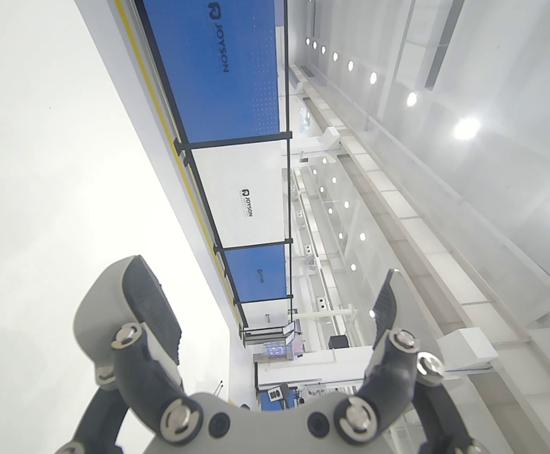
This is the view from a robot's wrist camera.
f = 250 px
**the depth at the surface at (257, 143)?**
2.27 m

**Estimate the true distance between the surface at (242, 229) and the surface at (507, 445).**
4.15 m

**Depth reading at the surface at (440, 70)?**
3.96 m

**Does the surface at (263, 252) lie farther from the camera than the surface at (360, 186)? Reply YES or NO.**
NO

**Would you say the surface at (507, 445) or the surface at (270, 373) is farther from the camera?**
the surface at (270, 373)

